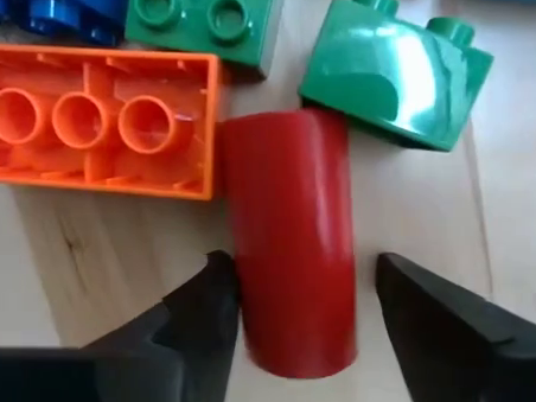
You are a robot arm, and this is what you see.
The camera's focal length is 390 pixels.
Q: In this frame, does nudging the upturned orange brick at [78, 117] right put more distance between it and the gripper? Format: JSON
A: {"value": false}
Q: Which direction, right or left, would a robot push the red cylinder-shaped block at [289, 241] to get it to the upturned orange brick at [78, 117]? Format: JSON
A: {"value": "left"}
Q: Which vertical direction in the image leads the gripper away from the upturned orange brick at [78, 117]? Format: JSON
A: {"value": "down"}
Q: robot gripper, avoid the red cylinder-shaped block at [289, 241]: which vertical image direction? Format: JSON
A: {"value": "down"}
